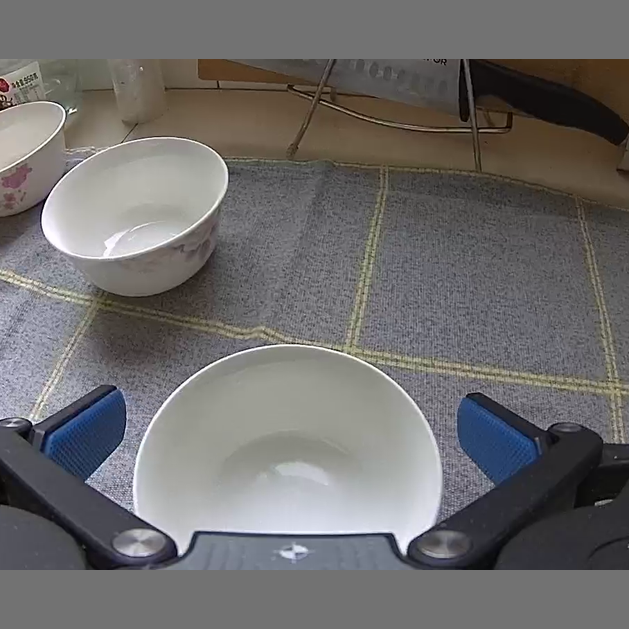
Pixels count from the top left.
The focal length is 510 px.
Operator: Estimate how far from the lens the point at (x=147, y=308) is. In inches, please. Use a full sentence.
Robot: The point at (x=147, y=308) appears at a camera distance of 11.4 in.
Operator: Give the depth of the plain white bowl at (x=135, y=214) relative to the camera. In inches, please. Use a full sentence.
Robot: From where the picture was taken, the plain white bowl at (x=135, y=214) is about 12.7 in away.
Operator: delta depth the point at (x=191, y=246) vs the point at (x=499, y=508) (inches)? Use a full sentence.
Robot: Seen from the camera, the point at (x=191, y=246) lies further off than the point at (x=499, y=508) by about 7.8 in.
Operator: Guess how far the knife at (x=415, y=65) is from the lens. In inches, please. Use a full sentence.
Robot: The image puts the knife at (x=415, y=65) at a depth of 12.5 in.
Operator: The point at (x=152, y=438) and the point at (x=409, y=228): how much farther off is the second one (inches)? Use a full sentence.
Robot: The extra depth of the point at (x=409, y=228) over the point at (x=152, y=438) is 5.6 in.
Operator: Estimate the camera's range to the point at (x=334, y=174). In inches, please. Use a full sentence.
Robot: Along the camera's viewing axis, the point at (x=334, y=174) is 14.2 in out.
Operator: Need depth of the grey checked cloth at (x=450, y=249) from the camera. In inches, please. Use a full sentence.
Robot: Judging by eye, the grey checked cloth at (x=450, y=249) is 12.4 in from the camera.
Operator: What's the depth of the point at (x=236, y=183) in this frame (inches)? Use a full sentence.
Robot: The image puts the point at (x=236, y=183) at a depth of 14.2 in.
